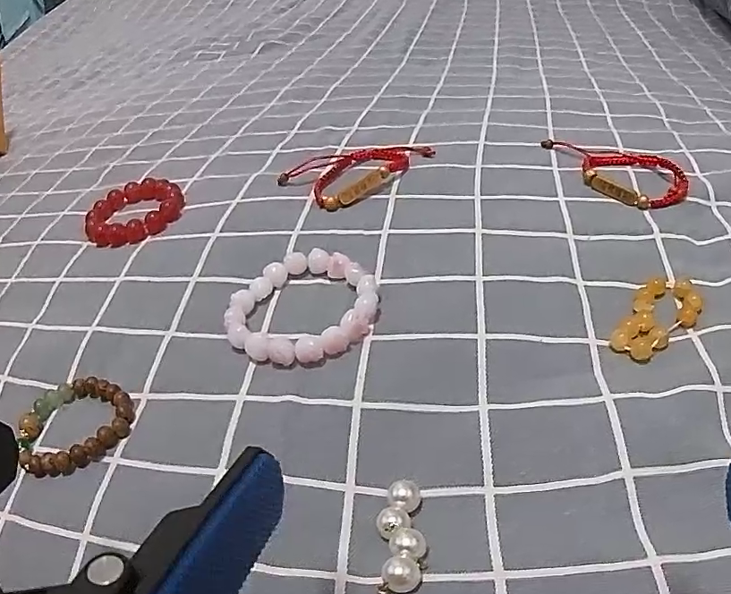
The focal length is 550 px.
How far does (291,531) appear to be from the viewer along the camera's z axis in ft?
0.576

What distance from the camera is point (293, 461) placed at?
0.653 feet

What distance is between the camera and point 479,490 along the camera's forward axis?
0.180 meters

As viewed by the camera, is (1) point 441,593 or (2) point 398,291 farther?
(2) point 398,291

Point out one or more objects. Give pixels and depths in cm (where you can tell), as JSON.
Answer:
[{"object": "pearls", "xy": [401, 541], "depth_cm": 16.0}, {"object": "red bracelet", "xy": [134, 212]}, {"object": "yellow beads", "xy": [656, 317], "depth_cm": 22.8}, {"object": "pink bracelet", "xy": [304, 308]}]

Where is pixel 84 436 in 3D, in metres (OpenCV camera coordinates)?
(-0.128, 0.059, 0.217)

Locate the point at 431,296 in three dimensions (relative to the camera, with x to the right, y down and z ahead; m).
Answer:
(0.031, 0.000, 0.256)

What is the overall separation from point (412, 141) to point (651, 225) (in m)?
0.180

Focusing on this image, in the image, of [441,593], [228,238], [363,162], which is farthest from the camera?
[363,162]

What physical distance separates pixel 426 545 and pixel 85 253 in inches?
10.96

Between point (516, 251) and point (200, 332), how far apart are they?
16.2 centimetres

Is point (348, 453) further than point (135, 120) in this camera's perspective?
No

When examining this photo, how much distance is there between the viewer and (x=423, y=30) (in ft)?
2.173

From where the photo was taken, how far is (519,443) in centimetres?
19.2

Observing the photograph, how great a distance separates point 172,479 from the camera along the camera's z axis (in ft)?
0.641

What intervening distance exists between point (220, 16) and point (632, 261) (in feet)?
2.812

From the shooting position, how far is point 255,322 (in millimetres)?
260

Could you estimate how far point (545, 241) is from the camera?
27.8cm
